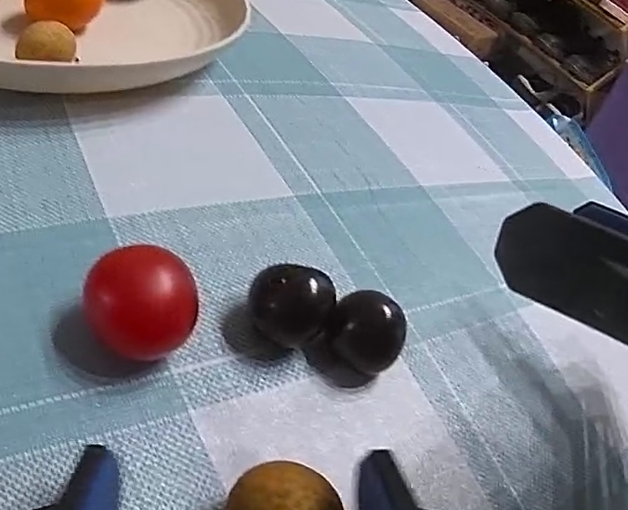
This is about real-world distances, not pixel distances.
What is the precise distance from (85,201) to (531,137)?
0.36 meters

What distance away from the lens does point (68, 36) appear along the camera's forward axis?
24.9 centimetres

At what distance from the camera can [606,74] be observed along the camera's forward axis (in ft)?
5.49

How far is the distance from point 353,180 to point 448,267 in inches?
2.59

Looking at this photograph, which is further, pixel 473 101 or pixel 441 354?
pixel 473 101

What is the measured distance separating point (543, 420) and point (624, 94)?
66.24 inches

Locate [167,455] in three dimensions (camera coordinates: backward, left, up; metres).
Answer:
(-0.159, 0.043, -0.060)

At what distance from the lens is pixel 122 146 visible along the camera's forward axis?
0.25 meters

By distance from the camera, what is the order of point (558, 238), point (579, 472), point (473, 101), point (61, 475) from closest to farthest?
point (61, 475)
point (558, 238)
point (579, 472)
point (473, 101)

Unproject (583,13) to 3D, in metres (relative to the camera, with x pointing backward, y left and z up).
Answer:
(-1.745, -0.977, 0.868)

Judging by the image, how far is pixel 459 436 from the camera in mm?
205

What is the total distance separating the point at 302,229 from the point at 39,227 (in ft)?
0.37

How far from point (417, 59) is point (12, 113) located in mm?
331

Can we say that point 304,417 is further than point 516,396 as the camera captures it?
No

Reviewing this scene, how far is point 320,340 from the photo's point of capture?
0.21m

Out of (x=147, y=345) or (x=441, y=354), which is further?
(x=441, y=354)

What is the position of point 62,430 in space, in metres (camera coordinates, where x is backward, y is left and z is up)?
(-0.151, 0.073, -0.051)

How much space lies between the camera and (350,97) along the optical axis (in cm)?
36.2

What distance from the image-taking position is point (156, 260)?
0.17 m

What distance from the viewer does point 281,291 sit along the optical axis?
0.623 feet

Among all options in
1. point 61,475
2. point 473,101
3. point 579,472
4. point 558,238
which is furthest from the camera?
point 473,101

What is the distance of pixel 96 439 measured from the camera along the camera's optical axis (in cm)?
15.3

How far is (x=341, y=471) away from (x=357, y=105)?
245mm
